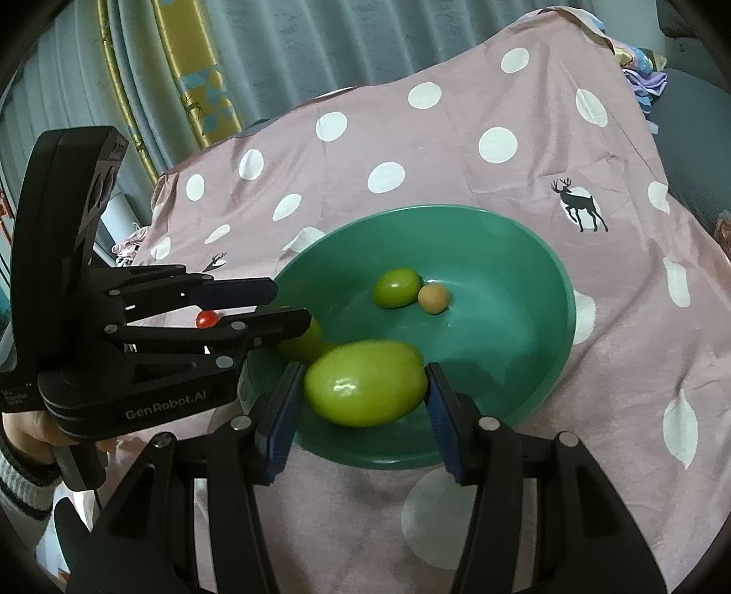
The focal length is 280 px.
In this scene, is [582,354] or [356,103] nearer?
[582,354]

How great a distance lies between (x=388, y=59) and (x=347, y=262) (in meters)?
0.893

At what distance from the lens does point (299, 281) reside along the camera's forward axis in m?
0.226

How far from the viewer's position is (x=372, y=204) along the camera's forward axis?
16.85 inches

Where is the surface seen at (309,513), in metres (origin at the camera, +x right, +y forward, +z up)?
(-0.037, 0.137, -0.138)

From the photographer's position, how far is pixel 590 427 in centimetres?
12.7

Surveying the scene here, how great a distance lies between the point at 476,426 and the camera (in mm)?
73

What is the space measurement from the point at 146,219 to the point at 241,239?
105.0cm

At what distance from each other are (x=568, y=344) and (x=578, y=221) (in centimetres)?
27.4

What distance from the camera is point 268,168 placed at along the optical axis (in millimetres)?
544

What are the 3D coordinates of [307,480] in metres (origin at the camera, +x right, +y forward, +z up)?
(-0.040, 0.156, -0.123)

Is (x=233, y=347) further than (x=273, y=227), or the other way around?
(x=273, y=227)

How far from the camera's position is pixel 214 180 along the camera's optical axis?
1.873ft

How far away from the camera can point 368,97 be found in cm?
46.8

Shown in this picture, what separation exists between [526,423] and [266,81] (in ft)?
3.697

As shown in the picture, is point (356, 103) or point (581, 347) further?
point (356, 103)

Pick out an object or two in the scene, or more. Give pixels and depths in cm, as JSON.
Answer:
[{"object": "small tan round fruit", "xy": [434, 298], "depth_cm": 22.8}, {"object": "small red fruit", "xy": [207, 319], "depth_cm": 30.7}, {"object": "pink dotted cloth", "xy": [457, 151], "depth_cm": 40.3}, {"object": "green bowl", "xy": [548, 283], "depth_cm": 14.9}, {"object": "big green fruit", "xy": [366, 384], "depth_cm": 9.5}, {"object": "small green fruit", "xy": [396, 287], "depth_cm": 24.3}]

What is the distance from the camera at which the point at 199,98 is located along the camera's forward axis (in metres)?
0.709
